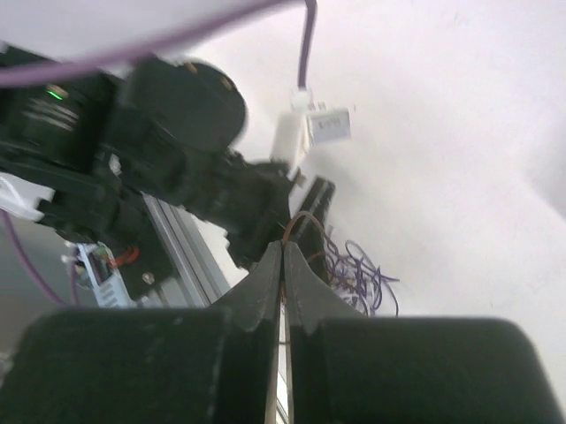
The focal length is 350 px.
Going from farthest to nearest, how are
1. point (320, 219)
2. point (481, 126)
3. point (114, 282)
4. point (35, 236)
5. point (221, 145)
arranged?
point (35, 236), point (114, 282), point (481, 126), point (320, 219), point (221, 145)

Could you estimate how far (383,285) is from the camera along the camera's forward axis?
1.260ft

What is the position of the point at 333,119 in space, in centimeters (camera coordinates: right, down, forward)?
(4.1, -8.0, 28.6)

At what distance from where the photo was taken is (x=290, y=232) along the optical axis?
10.87 inches

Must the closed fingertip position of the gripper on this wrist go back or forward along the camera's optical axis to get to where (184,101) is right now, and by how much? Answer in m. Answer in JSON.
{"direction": "forward", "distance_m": 0.038}

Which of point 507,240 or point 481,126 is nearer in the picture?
point 507,240

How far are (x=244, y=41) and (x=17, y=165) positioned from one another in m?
0.465

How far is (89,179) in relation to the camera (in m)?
0.227

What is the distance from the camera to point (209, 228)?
46.4 centimetres

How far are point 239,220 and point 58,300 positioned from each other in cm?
35.4

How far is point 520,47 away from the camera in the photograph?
45.4cm

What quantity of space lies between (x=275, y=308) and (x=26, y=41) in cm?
65.4

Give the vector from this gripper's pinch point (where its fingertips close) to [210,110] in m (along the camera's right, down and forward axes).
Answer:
(-0.040, -0.077, 0.044)

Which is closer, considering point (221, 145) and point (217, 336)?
point (217, 336)

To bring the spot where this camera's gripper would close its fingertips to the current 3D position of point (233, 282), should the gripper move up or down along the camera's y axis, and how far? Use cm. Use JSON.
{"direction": "down", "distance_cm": 6.4}

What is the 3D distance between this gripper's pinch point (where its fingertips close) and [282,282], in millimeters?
44

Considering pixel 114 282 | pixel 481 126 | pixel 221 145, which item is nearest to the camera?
pixel 221 145

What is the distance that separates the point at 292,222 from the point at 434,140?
0.264 meters

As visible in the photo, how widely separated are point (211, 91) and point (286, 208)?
115mm

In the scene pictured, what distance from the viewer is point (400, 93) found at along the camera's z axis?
0.471 metres

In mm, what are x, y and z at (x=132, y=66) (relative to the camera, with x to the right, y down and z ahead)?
(-82, -81, 185)

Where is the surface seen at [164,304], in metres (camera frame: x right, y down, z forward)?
(-0.153, 0.112, 0.437)

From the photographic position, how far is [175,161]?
21.5 cm

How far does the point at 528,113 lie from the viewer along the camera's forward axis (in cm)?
41.7

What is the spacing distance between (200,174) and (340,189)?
242 mm

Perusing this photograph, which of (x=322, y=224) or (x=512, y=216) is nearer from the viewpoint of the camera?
(x=322, y=224)

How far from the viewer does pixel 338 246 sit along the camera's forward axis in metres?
0.412
